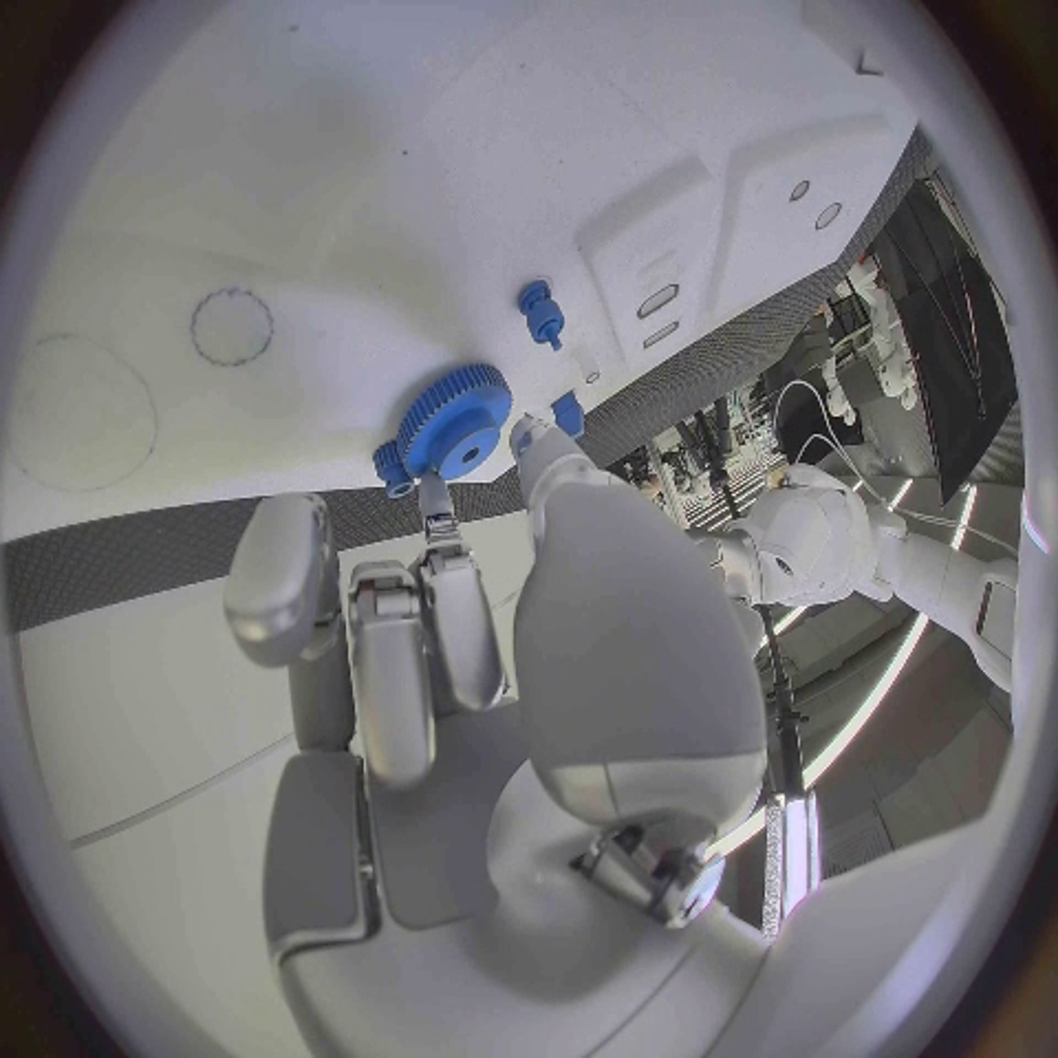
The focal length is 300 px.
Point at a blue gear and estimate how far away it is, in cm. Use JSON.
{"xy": [452, 424], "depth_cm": 13.6}
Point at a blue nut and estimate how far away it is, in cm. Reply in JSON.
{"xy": [545, 320], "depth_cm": 10.2}
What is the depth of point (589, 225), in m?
0.082
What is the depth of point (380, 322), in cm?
8.4
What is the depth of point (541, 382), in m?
0.177
